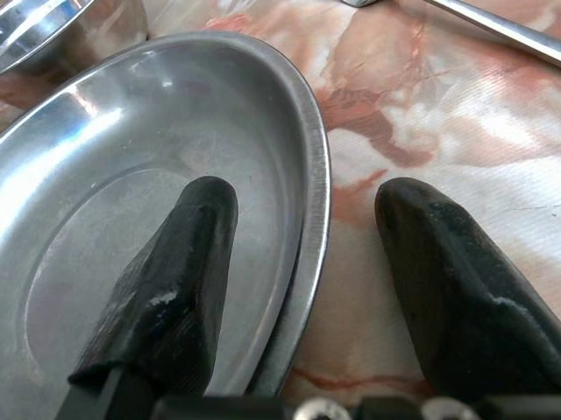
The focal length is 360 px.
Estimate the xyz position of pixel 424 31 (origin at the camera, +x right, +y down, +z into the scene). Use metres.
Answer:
(0.057, -0.069, 0.139)

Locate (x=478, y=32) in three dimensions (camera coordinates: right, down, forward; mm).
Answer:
(70, -62, 126)

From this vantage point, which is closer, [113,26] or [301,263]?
[301,263]

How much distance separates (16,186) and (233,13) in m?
0.153

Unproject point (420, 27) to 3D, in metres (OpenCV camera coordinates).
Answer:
(0.056, -0.071, 0.140)

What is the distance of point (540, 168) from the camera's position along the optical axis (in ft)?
0.316

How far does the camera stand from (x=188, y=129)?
6.45 inches

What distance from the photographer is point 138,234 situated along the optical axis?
14.8cm

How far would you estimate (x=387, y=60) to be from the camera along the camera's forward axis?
139 millimetres

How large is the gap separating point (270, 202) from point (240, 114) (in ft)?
0.147

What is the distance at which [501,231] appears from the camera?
9.2cm

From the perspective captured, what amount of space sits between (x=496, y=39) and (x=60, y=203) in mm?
196

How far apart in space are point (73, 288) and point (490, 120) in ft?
0.542

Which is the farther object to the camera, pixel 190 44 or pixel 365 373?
pixel 190 44

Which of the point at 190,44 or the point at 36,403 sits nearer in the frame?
the point at 36,403

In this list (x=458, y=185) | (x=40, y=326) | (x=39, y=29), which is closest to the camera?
(x=458, y=185)

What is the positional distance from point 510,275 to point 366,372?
0.043 meters

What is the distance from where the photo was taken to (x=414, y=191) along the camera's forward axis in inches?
3.14

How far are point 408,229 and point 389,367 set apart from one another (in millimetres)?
34

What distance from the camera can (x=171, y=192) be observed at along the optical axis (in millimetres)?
153

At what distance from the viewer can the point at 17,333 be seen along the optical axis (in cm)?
14.0

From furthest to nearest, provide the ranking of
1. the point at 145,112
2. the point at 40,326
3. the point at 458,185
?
the point at 145,112 > the point at 40,326 > the point at 458,185

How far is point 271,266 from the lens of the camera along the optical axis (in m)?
0.105
